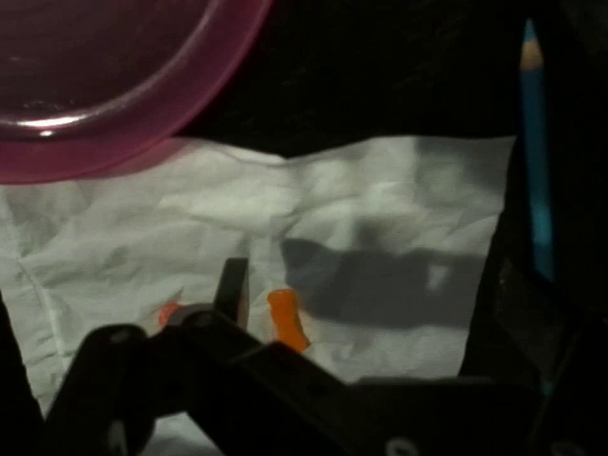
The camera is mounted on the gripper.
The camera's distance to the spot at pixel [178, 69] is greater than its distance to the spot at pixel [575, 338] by 4.5 centimetres.
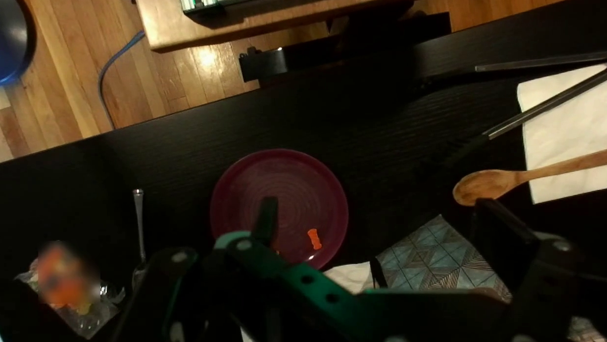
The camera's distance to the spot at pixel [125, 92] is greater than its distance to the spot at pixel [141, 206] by 72.2 centimetres.
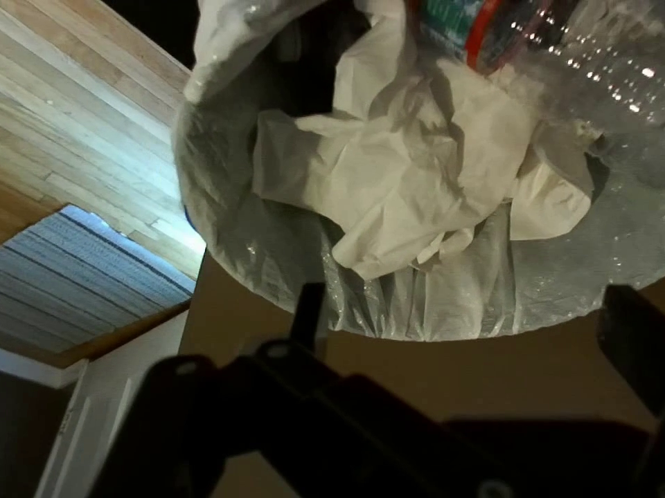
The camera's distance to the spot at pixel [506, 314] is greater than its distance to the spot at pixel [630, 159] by 9.5 centimetres.
